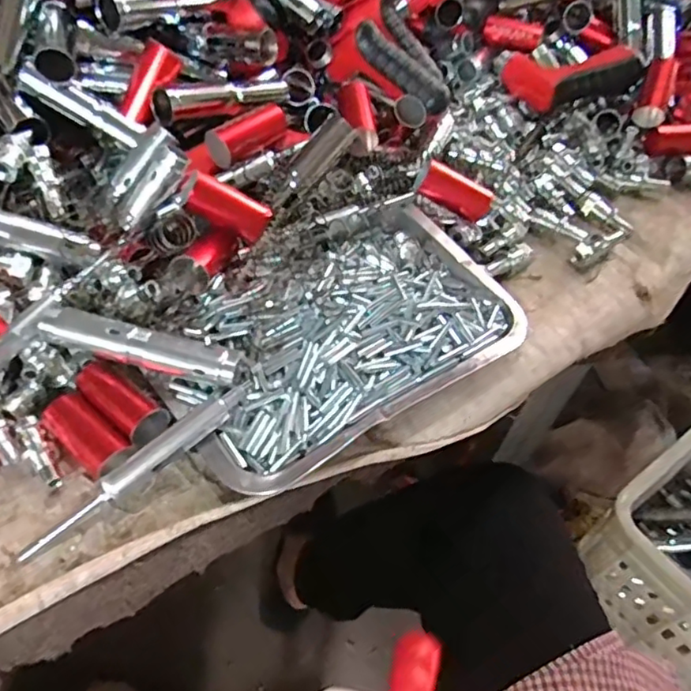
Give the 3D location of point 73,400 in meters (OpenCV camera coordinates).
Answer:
(-0.178, 0.037, 0.393)

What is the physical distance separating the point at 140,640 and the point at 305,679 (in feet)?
0.777

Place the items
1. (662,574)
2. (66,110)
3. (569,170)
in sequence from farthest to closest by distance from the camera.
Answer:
(662,574) → (569,170) → (66,110)

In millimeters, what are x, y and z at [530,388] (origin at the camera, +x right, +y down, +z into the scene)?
(140, 33, 457)

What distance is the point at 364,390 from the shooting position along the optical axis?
401 mm

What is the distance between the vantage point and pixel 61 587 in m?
0.331

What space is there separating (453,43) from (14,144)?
1.474 ft

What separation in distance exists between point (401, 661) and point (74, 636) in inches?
9.53

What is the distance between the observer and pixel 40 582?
0.338 m

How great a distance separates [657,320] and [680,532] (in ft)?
2.011

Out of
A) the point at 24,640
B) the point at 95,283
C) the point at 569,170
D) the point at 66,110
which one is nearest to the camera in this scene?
the point at 24,640

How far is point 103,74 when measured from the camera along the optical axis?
1.652 feet

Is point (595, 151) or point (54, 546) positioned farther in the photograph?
point (595, 151)

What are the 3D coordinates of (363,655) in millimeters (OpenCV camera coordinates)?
(26, 449, 857)

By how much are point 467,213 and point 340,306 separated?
0.159 m

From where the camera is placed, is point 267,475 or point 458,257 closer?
point 267,475

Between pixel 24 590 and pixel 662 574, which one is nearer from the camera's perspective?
pixel 24 590

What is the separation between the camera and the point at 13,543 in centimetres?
35.3

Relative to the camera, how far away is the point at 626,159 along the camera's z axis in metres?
0.611

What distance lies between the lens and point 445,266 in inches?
19.19

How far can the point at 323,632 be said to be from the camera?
880 mm

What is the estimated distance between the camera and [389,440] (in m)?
0.413

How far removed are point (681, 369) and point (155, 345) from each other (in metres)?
1.088
